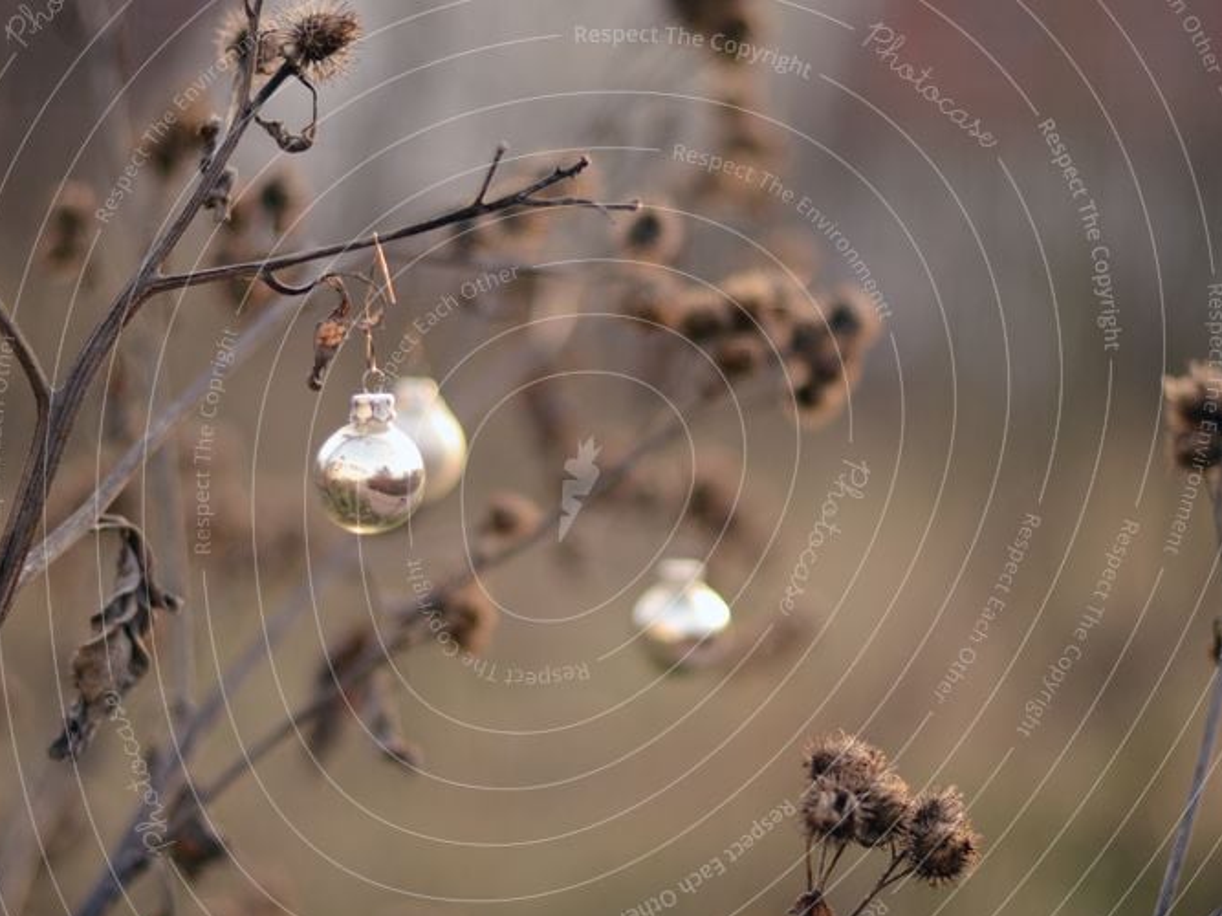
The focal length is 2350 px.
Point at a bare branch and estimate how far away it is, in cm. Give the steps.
Position in the image: (391, 237)
Endpoints: (145, 292), (640, 204)
Size in pixels = √((640 − 145)² + (292 − 204)²) = 503 px
True size ≈ 12.3 cm
Depth = focal length × true size / size in pixels = 2350 × 12.3 / 503 = 57.5 cm
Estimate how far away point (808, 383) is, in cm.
78.8
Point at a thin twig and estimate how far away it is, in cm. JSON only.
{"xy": [306, 713], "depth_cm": 72.5}
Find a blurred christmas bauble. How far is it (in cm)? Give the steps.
Position in the image: (369, 469)
Endpoints: (367, 534), (372, 394)
Size in pixels = √((372 − 367)² + (534 − 394)²) = 140 px
True size ≈ 3.8 cm
Depth = focal length × true size / size in pixels = 2350 × 3.8 / 140 = 63.8 cm
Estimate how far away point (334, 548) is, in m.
0.951
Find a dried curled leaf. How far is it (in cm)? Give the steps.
Position in the image: (114, 643)
Endpoints: (76, 757), (143, 534)
Size in pixels = √((143 − 76)² + (757 − 534)²) = 233 px
True size ≈ 6.2 cm
Depth = focal length × true size / size in pixels = 2350 × 6.2 / 233 = 62.5 cm
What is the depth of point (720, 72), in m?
0.860
